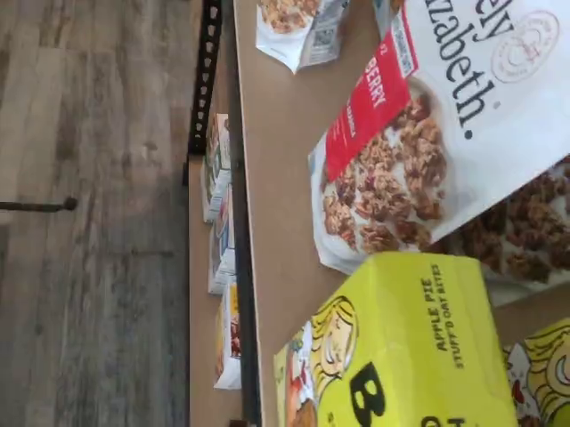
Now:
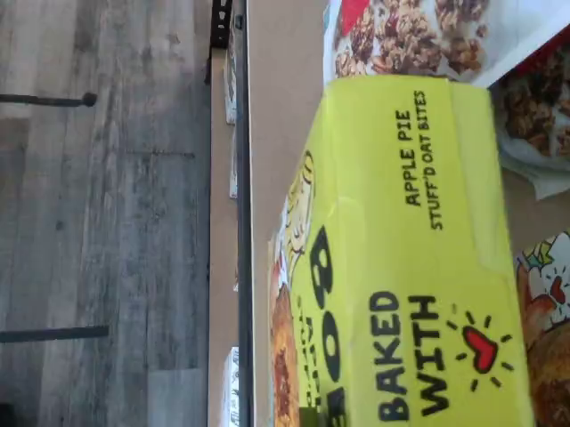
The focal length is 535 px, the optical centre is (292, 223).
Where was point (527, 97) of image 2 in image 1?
[479, 227]
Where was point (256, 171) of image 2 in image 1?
[259, 293]
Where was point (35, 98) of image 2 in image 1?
[18, 204]
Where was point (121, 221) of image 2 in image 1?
[100, 322]
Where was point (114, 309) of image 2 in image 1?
[93, 413]
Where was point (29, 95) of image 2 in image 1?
[13, 202]
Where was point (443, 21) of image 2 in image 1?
[411, 185]
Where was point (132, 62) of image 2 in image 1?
[112, 168]
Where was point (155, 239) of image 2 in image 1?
[134, 339]
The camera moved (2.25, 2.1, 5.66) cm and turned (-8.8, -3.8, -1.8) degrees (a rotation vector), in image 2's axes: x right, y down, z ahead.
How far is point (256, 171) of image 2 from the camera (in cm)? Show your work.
In image 1: (259, 293)
Lens distortion: small
With the camera's turn undone = (259, 293) rotated by (8.8, 3.8, 1.8) degrees = (294, 210)
Shift in y = 210 - 171 = 39 px
Pixels from centre = 210 - 223 = -13 px
Depth = (focal length * move down - pixels from centre * move ahead) / shift = (535 * 2.1 - (-13) * 5.66) / 39 = (1123.5 - (-73.58)) / 39 = 1197.08 / 39 = 30.7 cm
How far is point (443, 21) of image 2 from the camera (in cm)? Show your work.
In image 1: (411, 185)
Lens distortion: small
With the camera's turn undone = (411, 185) rotated by (8.8, 3.8, 1.8) degrees = (455, 104)
Shift in y = 104 - 21 = 83 px
Pixels from centre = 104 - 223 = -119 px
Depth = (focal length * move down - pixels from centre * move ahead) / shift = (535 * 2.1 - (-119) * 5.66) / 83 = (1123.5 - (-673.54)) / 83 = 1797.04 / 83 = 21.7 cm
